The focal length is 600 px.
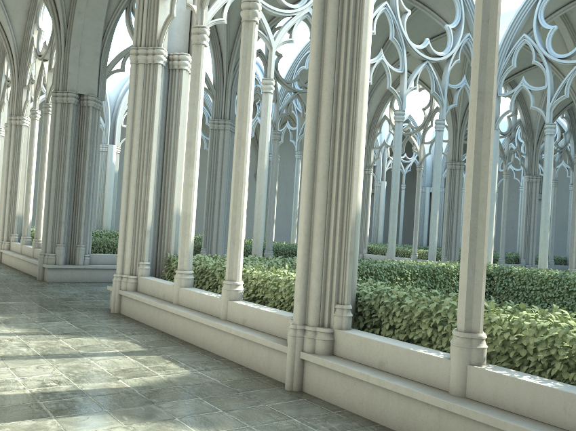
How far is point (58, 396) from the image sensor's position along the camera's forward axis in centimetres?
481

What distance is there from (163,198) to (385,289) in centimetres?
465

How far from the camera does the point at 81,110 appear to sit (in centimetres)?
1321

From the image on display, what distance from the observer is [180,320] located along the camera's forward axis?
749 cm

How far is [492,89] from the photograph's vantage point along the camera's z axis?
422cm

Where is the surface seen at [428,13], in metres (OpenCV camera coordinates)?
(3.43, -4.93, 14.64)

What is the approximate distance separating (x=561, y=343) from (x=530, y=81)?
65.9ft

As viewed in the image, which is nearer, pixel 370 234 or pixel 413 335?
pixel 413 335

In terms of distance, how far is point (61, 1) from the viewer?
12725 millimetres

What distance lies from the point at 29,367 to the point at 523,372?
14.2ft

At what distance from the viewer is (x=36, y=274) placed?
530 inches

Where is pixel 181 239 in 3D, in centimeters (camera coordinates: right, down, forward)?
(-141, 32, 797)

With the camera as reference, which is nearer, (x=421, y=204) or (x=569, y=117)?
(x=569, y=117)

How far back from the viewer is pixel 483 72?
167 inches

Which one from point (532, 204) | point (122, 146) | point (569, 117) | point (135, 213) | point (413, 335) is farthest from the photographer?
point (122, 146)

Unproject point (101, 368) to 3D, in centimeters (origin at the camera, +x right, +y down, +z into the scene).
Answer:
(-178, 146, 579)

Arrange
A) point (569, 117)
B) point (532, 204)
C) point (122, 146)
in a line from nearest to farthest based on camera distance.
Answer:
point (532, 204), point (569, 117), point (122, 146)

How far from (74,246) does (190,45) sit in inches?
223

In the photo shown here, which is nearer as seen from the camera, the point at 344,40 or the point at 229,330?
the point at 344,40

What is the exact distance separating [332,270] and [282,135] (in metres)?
16.2

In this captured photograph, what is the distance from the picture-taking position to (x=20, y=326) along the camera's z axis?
7611 mm

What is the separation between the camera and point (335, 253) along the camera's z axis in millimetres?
5391

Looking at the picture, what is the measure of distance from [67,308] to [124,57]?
6.90m
